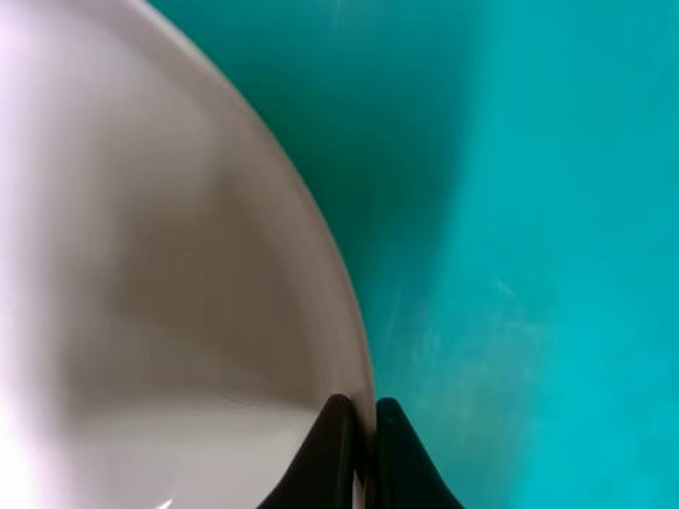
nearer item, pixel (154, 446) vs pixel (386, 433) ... Pixel (386, 433).
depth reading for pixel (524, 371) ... 4.5 inches.
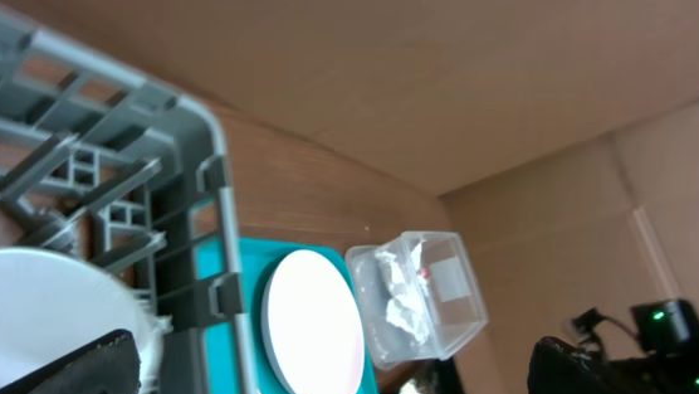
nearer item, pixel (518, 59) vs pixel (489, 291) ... Pixel (518, 59).
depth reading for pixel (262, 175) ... 20.7 inches.
